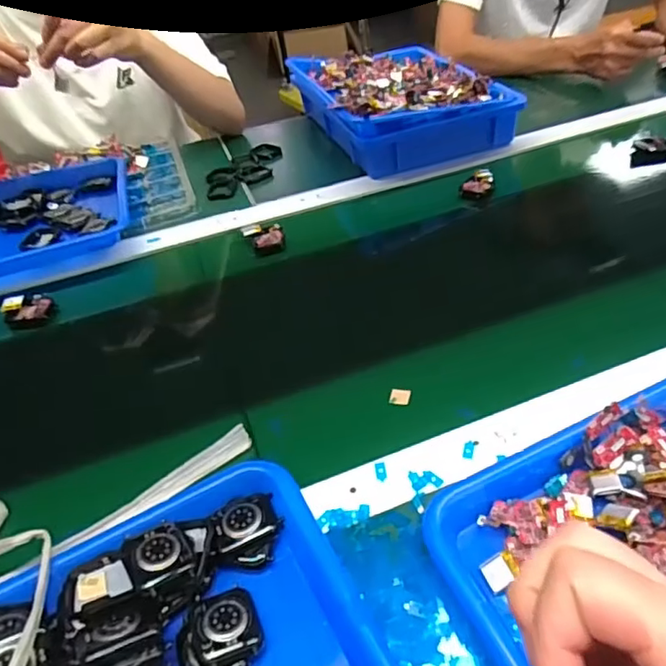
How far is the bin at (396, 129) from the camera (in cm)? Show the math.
Endpoints: (309, 117), (526, 98)
Physical size ≈ 32.7 cm
Apparent size = √((526 − 309)² + (117 − 98)²) = 218 px
Focal length ≈ 570 px
Distance from the camera = focal length × physical size / apparent size = 570 × 32.7 / 218 = 85.5 cm
